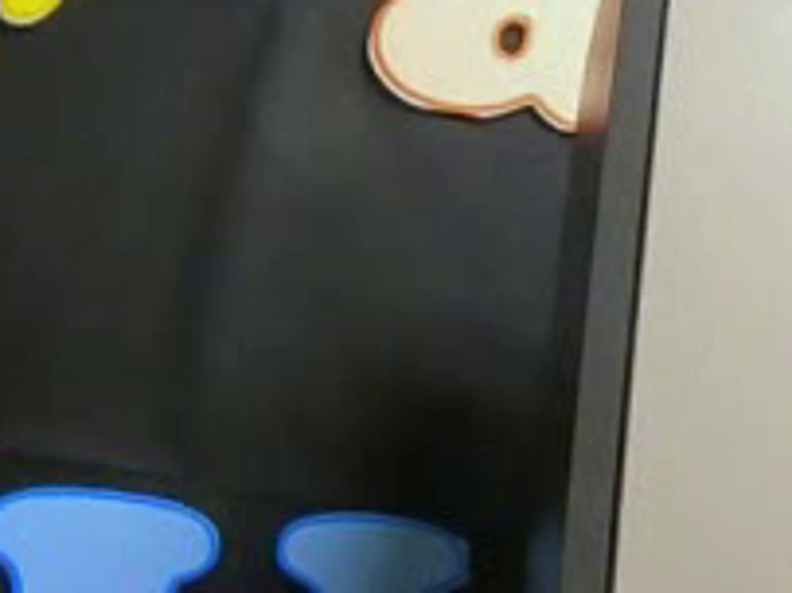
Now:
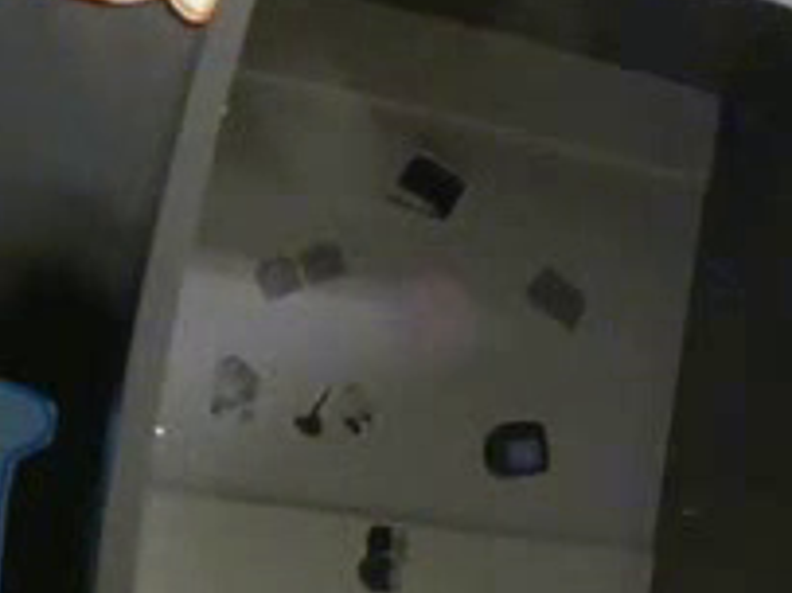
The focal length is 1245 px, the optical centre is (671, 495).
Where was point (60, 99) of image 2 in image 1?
[438, 222]
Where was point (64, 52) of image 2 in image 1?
[434, 172]
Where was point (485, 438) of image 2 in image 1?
out of view
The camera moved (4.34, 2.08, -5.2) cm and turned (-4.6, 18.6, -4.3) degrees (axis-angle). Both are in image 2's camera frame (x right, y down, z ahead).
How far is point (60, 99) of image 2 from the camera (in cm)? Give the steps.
Match in image 1: (438, 222)
Lens distortion: too large to triangulate
Depth ≈ 78.0 cm
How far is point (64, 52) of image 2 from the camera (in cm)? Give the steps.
Match in image 1: (434, 172)
Lens distortion: too large to triangulate
Depth ≈ 78.0 cm
